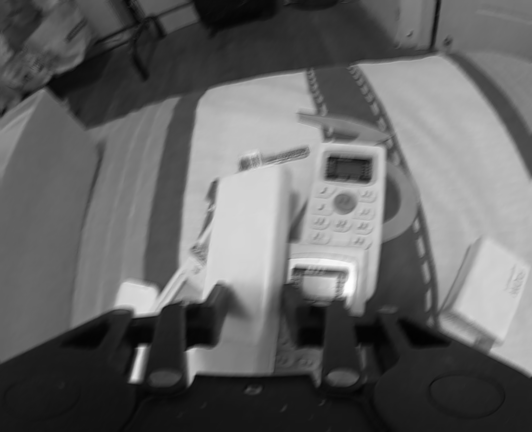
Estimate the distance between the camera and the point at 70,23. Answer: ~97.1 cm
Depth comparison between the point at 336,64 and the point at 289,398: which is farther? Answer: the point at 336,64
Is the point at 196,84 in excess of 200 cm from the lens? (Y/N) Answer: N
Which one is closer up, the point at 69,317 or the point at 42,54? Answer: the point at 69,317
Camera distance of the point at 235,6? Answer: ~108.6 cm
